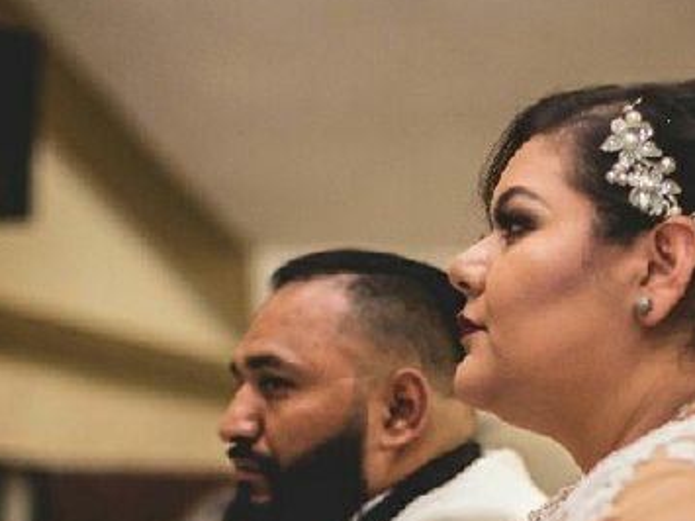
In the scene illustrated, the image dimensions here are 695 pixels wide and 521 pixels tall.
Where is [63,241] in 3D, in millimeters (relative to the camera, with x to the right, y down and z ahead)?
(-938, -61, 6012)

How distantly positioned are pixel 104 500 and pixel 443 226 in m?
1.82

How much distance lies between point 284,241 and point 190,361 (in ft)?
2.36

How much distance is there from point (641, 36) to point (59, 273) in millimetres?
2124

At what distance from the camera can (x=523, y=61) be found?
205 inches

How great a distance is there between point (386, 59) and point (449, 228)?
67cm

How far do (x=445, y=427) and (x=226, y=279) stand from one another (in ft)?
14.8

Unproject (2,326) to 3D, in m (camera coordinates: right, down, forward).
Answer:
(-1.10, 0.21, 5.80)

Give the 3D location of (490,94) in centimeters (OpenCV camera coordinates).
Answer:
(42, -49, 536)

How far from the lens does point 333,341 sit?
2412mm

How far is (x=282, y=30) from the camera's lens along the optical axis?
5.34 metres

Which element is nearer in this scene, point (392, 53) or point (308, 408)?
point (308, 408)

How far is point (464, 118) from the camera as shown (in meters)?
5.53

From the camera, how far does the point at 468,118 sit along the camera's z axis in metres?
5.52

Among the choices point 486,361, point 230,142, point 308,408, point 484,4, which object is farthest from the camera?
point 230,142

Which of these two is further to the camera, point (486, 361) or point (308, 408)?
point (308, 408)

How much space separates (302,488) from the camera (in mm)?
2364

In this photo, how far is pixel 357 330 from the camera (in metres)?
2.42

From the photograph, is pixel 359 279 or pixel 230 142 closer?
pixel 359 279

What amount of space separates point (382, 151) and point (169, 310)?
133 cm

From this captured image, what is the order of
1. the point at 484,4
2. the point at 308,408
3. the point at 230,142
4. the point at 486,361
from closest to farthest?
the point at 486,361, the point at 308,408, the point at 484,4, the point at 230,142

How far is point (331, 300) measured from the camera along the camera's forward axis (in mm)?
2441

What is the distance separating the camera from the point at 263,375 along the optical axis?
2420 millimetres
